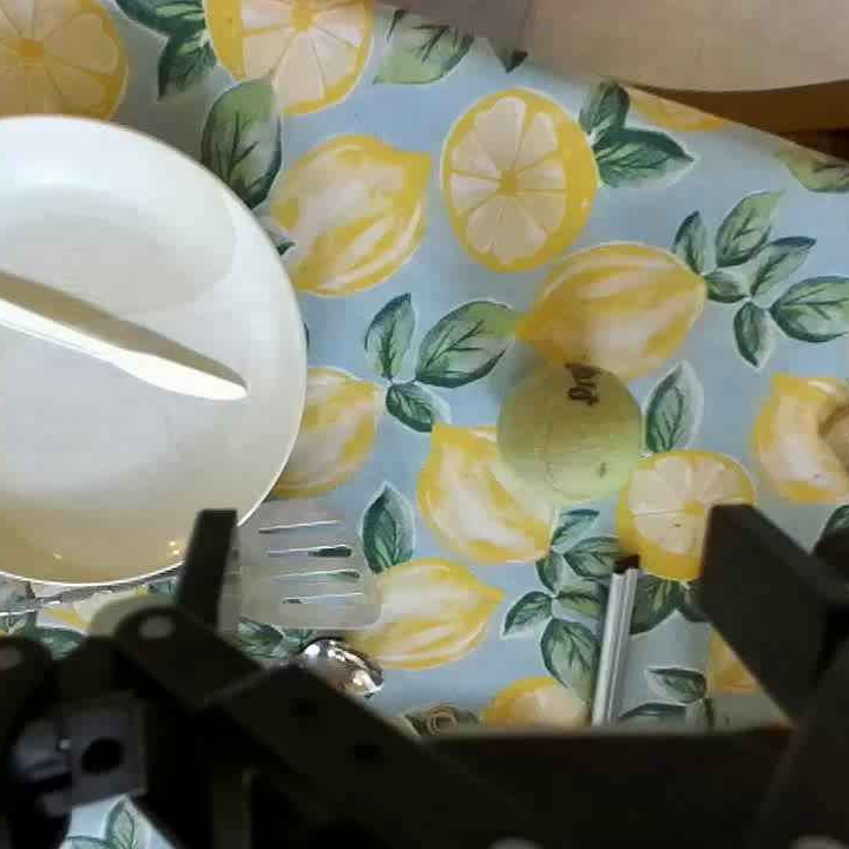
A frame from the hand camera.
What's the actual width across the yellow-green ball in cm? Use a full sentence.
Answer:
The width across the yellow-green ball works out to 6.8 cm.
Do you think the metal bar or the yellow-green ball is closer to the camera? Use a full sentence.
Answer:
Comparing how far the metal bar and the yellow-green ball are from the camera, the nearer is the yellow-green ball.
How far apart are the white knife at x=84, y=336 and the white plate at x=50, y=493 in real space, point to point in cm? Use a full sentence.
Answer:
The direct distance between the white knife and the white plate works out to 8.8 cm.
